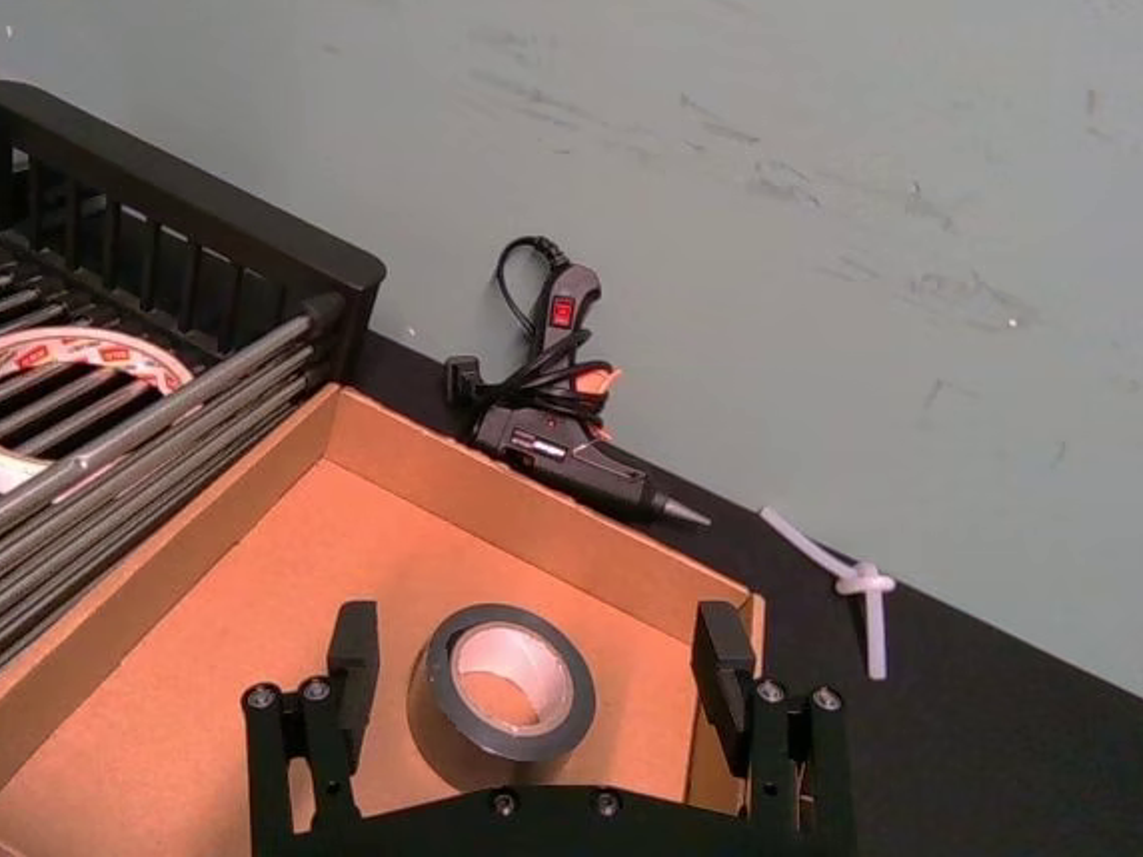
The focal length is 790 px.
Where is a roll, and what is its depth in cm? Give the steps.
Location: (512, 732)
Endpoints: (441, 774), (553, 626)
Size in pixels = sqrt((553 - 441)**2 + (774 - 626)**2) = 186 px
Physical size ~ 6.3 cm
Distance = focal length * physical size / size in pixels = 790 * 6.3 / 186 = 26.8 cm
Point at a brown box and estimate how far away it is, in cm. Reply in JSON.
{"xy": [102, 742], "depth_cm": 23.0}
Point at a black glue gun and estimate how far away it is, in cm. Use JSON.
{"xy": [538, 422], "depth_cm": 38.3}
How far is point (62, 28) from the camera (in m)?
0.454
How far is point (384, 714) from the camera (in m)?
0.266
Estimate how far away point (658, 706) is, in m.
0.307
